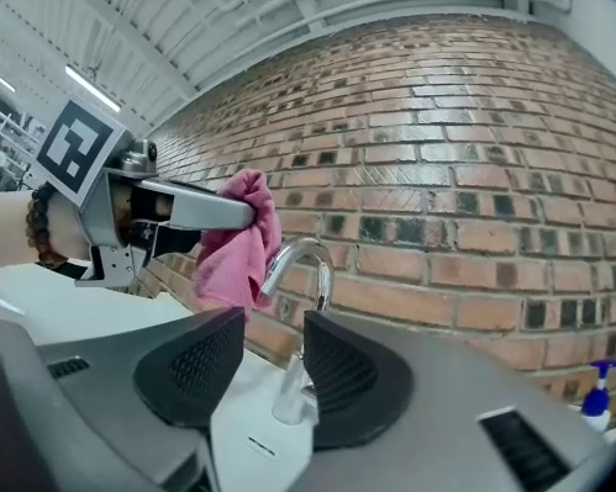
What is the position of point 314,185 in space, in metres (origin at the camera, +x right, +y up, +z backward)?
(0.017, 0.143, -0.428)

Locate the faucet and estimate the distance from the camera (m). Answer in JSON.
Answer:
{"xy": [322, 265], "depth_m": 0.249}

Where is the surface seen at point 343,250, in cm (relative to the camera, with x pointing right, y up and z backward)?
(6.8, -1.0, -35.8)

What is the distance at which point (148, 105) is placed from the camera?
1.65 meters

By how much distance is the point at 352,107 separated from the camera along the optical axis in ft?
1.52

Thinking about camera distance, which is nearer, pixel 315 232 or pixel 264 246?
pixel 264 246

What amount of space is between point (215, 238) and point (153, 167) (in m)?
0.10

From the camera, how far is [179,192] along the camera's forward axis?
0.369 feet

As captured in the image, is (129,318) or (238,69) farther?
(238,69)

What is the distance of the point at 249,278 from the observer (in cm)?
15.5

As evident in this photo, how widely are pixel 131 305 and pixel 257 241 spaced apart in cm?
51.2

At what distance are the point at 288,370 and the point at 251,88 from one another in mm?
1238

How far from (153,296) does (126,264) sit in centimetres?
59.0

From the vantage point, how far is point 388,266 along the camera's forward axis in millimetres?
321

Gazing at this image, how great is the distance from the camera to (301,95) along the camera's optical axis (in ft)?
1.90

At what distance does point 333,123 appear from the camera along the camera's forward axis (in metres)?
0.47

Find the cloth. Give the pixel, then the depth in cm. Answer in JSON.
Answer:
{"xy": [235, 237], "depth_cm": 15.7}

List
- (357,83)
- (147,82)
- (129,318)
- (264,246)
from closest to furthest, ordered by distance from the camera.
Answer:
1. (264,246)
2. (129,318)
3. (357,83)
4. (147,82)

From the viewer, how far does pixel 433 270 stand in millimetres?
291
